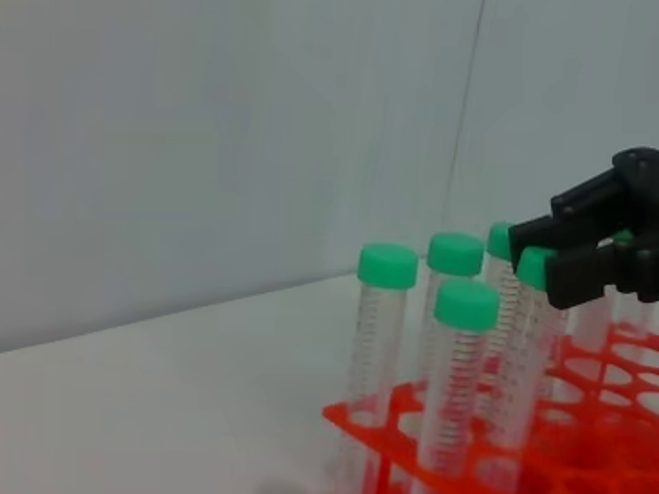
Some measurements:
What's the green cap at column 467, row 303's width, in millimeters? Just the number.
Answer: 19
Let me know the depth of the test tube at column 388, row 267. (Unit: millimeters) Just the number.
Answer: 365
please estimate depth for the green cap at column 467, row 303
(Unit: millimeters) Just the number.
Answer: 346
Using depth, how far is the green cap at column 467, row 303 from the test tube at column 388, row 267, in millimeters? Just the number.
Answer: 33
